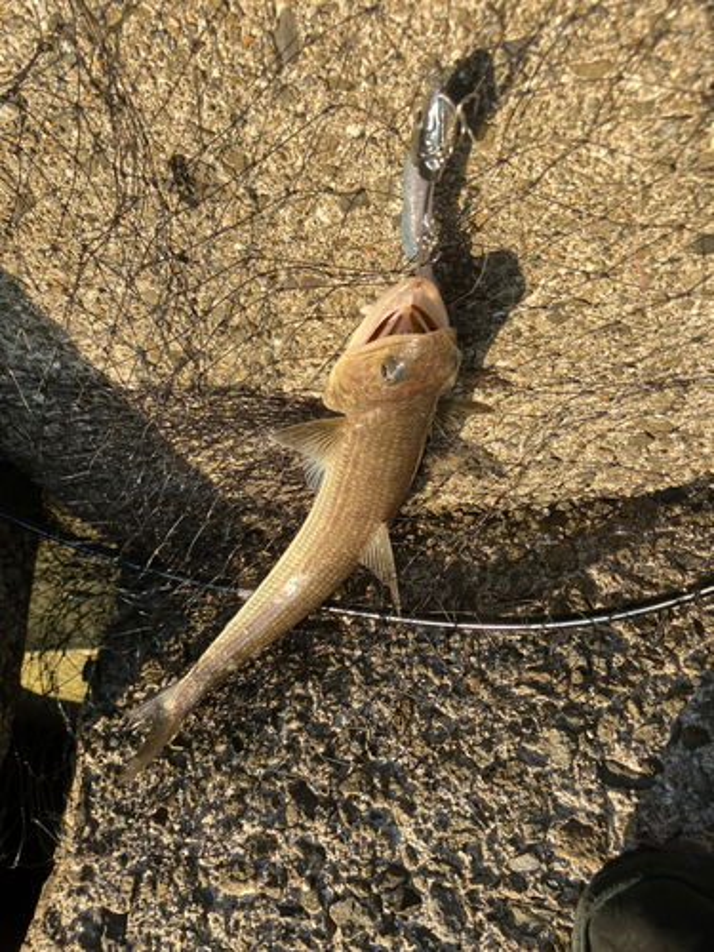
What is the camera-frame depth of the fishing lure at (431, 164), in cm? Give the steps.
Edges: (460, 106), (409, 266)
True size across the line of sight ≈ 9.5 cm
Size in the image = √((460 - 409)² + (266 - 106)²) = 168 px
Focal length ≈ 660 px
Distance from the camera = focal length · true size / size in the image = 660 · 9.5 / 168 = 37.3 cm
